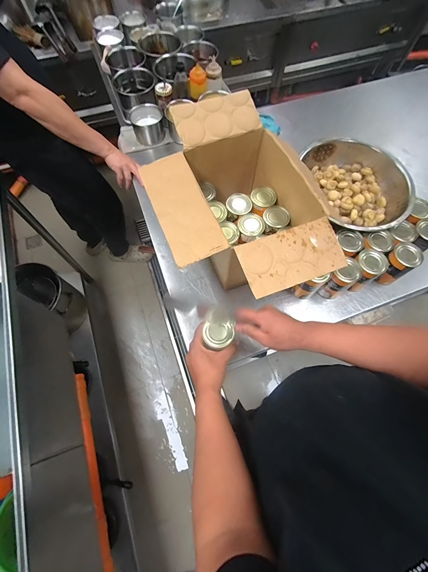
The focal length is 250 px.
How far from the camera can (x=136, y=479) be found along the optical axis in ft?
3.676

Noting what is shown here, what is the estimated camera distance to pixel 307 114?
3.742 feet

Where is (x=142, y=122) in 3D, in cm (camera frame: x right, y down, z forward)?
(-26.3, -60.4, 93.9)

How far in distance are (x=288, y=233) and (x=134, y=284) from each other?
1.257 m

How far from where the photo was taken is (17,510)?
1.786 ft

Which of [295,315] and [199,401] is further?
[295,315]

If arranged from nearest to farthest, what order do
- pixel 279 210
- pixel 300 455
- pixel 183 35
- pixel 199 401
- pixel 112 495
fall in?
pixel 300 455, pixel 199 401, pixel 279 210, pixel 112 495, pixel 183 35

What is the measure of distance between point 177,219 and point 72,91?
1512 millimetres

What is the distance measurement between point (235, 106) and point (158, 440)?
1.407m

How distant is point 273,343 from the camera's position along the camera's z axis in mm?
483

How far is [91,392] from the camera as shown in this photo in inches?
47.36

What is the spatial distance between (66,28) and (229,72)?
3.307ft

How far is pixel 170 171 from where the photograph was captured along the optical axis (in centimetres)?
58.8

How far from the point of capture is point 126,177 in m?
0.873

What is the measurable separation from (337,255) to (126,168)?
730mm

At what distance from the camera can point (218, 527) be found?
1.008ft

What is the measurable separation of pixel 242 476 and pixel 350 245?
1.849 feet

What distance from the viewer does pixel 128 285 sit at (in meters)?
1.583

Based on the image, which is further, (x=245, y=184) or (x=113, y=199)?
(x=113, y=199)

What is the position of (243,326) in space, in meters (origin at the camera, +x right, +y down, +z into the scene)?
(0.058, 0.080, 0.501)

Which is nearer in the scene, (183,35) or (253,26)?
(183,35)

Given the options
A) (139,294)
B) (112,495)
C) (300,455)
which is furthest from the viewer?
(139,294)

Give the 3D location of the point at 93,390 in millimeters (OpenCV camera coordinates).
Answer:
(-574, 495, 1212)
